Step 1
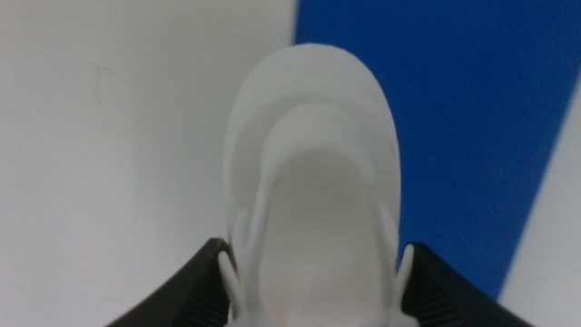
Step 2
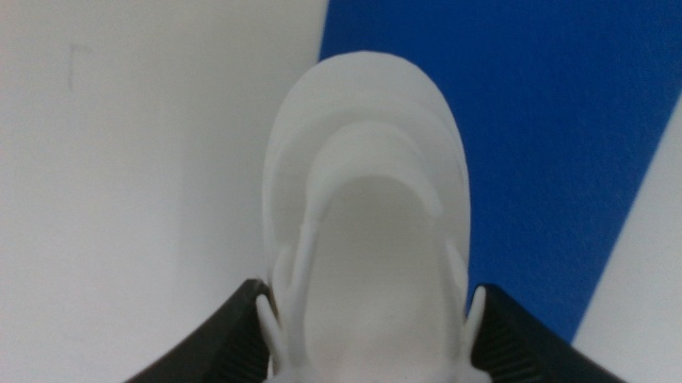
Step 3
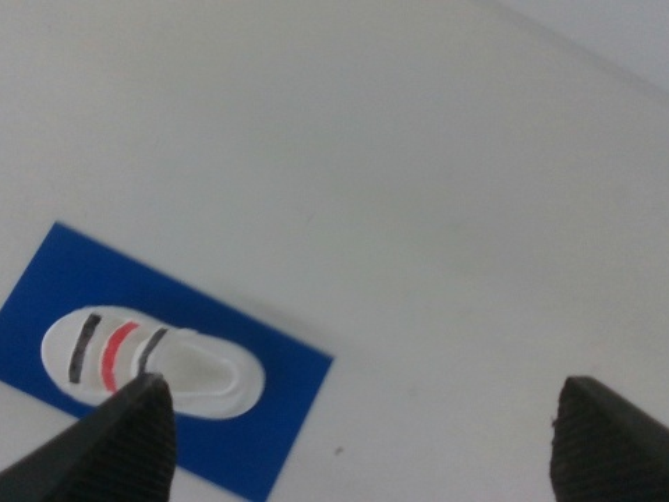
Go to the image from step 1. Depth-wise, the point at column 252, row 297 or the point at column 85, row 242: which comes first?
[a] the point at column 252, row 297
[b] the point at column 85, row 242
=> a
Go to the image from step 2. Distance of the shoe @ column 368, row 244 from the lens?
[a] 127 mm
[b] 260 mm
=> a
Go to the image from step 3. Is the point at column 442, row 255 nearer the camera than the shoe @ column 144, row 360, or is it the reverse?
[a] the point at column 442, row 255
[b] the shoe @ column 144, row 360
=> b
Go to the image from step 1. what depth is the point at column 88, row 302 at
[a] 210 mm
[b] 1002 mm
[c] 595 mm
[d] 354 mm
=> a
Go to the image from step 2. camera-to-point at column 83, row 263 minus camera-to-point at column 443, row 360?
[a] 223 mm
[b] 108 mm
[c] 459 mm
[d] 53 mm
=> d
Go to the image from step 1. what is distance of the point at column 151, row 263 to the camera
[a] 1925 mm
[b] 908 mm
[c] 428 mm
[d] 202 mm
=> d
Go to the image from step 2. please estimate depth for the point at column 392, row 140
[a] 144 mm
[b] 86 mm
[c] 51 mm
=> a
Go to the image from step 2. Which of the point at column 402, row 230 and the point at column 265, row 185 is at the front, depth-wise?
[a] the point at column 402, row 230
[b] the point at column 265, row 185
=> a
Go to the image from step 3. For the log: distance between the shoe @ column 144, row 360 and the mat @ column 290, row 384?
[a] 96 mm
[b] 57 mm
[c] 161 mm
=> a
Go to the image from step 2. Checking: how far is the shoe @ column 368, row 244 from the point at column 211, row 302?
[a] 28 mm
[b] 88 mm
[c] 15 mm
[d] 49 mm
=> b
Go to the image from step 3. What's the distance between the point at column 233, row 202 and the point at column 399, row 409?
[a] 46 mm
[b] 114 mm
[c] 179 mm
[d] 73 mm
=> c
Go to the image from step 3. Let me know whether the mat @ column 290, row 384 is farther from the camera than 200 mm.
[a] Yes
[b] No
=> a
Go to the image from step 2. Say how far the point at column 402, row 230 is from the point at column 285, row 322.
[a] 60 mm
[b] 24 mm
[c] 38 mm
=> c
